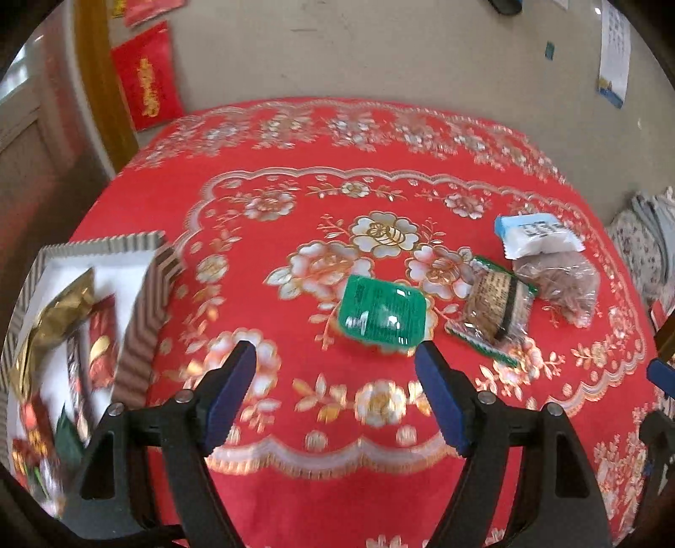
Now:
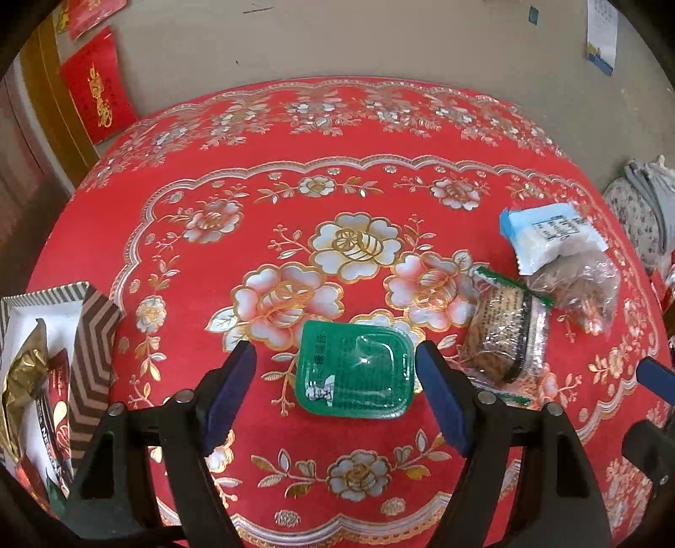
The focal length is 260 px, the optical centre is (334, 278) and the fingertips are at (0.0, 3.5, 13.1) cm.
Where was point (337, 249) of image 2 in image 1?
[370, 236]
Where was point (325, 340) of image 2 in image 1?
[364, 288]
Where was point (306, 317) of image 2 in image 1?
[346, 279]
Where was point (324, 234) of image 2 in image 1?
[361, 224]
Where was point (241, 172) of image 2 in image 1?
[292, 171]
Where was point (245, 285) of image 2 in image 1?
[299, 253]
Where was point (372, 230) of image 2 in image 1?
[397, 225]
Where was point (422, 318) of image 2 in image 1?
[432, 290]
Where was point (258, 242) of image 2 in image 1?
[309, 224]
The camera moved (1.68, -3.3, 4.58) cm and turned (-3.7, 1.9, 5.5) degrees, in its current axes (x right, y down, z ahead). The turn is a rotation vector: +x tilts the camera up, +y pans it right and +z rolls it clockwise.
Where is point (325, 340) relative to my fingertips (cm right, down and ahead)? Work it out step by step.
Same point in image 1: (364, 288)
Lens distortion: small
With the camera's turn undone = (364, 288) rotated by (3.7, -1.9, -5.5) degrees = (355, 269)
Parallax in y = 269 - 340 = -71 px
Pixels from centre = 269 - 278 = -9 px
Depth = (focal length * move down - pixels from centre * move ahead) / parallax = (260 * (-3.3) - (-9) * 4.58) / (-71) = (-858 - (-41.22)) / (-71) = -816.78 / (-71) = 11.5 cm
Right of the camera = (x - centre x) * depth / focal length = (325 - 334) * 11.5 / 260 = -0.4 cm
Down from the camera = (y - centre y) * depth / focal length = (340 - 278) * 11.5 / 260 = 2.7 cm
From the fingertips = (right, down, depth) - fingertips = (-0.4, 2.7, 11.5) - (0.0, 3.5, 13.1) = (-0.4, -0.8, -1.6) cm
Between the fingers? maybe
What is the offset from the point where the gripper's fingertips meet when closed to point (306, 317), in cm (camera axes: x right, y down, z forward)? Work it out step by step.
Same point in image 1: (346, 279)
Lens distortion: small
With the camera's turn undone = (346, 279) rotated by (3.7, -1.9, -5.5) degrees = (337, 261)
Parallax in y = 261 - 317 = -56 px
Pixels from centre = 261 - 278 = -17 px
Depth = (focal length * move down - pixels from centre * move ahead) / parallax = (260 * (-3.3) - (-17) * 4.58) / (-56) = (-858 - (-77.86)) / (-56) = -780.14 / (-56) = 13.9 cm
Right of the camera = (x - centre x) * depth / focal length = (306 - 334) * 13.9 / 260 = -1.5 cm
Down from the camera = (y - centre y) * depth / focal length = (317 - 278) * 13.9 / 260 = 2.1 cm
From the fingertips = (right, down, depth) - fingertips = (-1.5, 2.1, 13.9) - (0.0, 3.5, 13.1) = (-1.5, -1.4, 0.8) cm
Between the fingers? maybe
